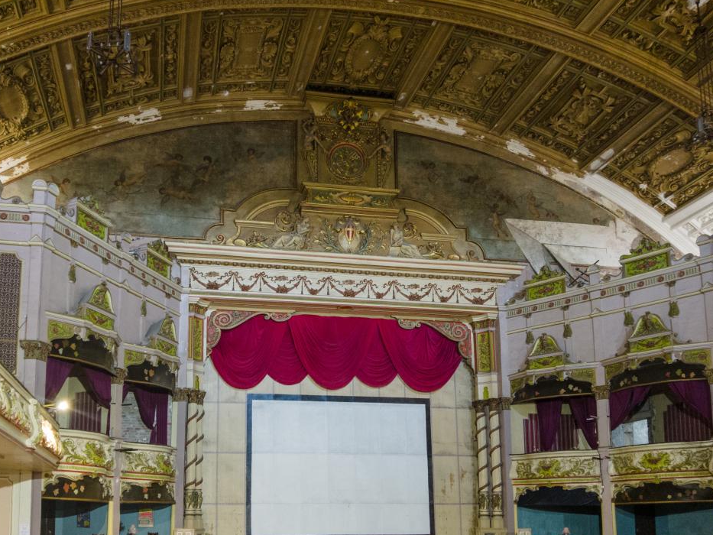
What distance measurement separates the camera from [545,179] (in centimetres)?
2811

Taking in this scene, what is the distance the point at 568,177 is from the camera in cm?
2813

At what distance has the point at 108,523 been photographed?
2006 centimetres

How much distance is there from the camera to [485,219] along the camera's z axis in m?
27.3

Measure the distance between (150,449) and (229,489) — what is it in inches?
150

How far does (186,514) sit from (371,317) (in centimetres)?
697

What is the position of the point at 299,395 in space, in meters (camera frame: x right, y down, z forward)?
(-1.46, 3.30, 25.89)

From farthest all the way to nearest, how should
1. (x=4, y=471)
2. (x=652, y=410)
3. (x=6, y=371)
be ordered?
1. (x=652, y=410)
2. (x=4, y=471)
3. (x=6, y=371)

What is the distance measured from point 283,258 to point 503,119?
7.21 meters

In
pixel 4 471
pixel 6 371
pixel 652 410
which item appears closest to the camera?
pixel 6 371

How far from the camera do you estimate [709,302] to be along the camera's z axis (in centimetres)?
2205

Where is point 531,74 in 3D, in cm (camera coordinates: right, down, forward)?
(443, -488, 2534)

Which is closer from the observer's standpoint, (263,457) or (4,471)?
(4,471)

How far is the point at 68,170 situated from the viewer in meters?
24.6

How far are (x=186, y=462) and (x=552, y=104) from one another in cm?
1300

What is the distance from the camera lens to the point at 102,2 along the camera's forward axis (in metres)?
21.1

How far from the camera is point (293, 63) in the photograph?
25.1 m

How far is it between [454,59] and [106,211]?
9.40 metres

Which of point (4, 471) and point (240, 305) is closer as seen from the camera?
point (4, 471)

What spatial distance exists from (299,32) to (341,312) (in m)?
7.14

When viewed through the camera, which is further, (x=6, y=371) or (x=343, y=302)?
(x=343, y=302)

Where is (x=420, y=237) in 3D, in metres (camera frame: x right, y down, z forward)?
(1.70, -0.80, 26.62)

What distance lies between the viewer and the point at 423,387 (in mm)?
26568
